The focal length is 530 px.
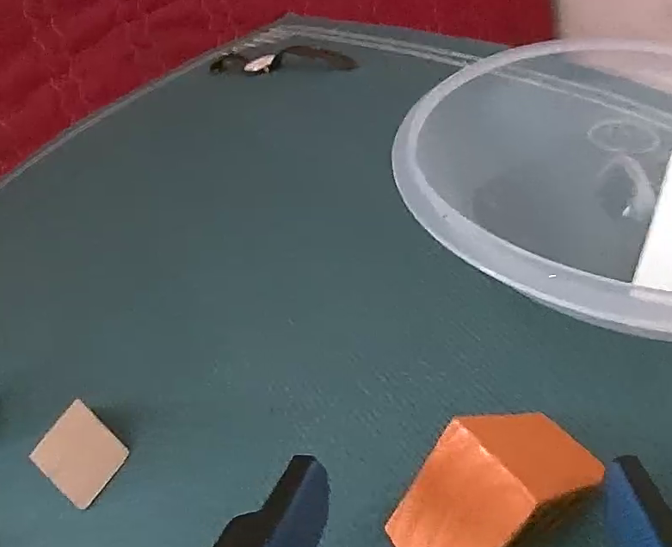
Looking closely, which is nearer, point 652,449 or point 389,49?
point 652,449

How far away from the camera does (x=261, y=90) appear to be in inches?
16.60

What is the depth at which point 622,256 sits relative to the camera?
0.585ft

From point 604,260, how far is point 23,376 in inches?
10.65

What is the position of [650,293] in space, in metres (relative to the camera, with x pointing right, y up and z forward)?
(0.079, -0.004, 0.117)

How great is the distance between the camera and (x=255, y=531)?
0.084m

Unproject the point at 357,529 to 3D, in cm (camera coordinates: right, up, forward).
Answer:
(0.3, -6.9, 13.2)

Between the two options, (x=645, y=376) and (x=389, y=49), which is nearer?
(x=645, y=376)

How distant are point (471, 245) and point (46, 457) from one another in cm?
16.5

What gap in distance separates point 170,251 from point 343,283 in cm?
10.8

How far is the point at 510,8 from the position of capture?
796mm

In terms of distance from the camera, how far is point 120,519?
15.6 centimetres

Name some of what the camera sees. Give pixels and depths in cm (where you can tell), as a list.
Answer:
- clear bowl [467,237]
- orange block [493,508]: 10.2 cm
- teal mat [295,254]: 23.2 cm

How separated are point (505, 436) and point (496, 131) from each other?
0.598 feet

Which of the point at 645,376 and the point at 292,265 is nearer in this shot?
the point at 645,376

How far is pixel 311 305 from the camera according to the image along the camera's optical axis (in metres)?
0.205

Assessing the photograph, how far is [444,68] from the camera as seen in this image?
1.189 feet

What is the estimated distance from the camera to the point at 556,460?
0.359ft
